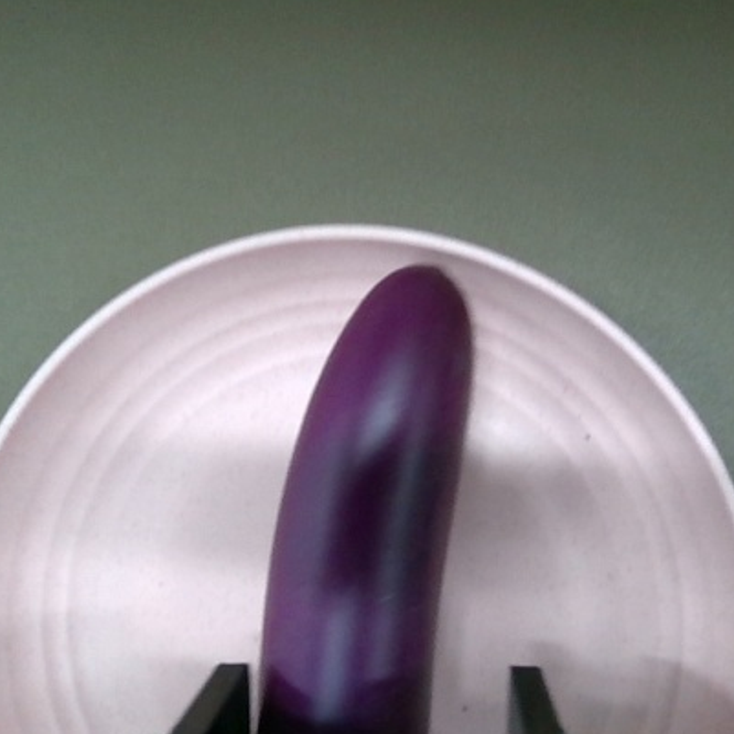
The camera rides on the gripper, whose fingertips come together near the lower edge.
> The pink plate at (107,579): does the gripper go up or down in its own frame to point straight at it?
up
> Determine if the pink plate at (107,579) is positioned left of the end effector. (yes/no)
yes
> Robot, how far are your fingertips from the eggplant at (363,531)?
approx. 4 cm
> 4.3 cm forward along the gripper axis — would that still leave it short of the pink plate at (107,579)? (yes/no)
no
